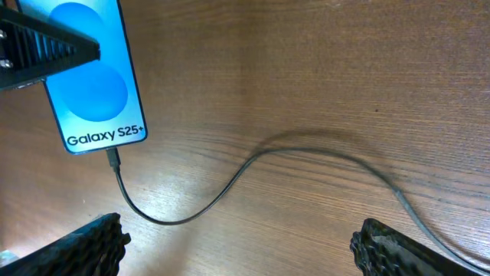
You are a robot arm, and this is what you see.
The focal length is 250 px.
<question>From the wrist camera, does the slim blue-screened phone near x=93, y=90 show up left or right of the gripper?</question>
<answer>Going by the photo, left.</answer>
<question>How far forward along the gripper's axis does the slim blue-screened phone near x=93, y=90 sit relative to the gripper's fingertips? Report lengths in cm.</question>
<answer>15.3 centimetres or so.</answer>
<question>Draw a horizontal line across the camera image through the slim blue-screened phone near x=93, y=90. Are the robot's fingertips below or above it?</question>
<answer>In the camera image, the robot's fingertips are below the slim blue-screened phone near x=93, y=90.</answer>
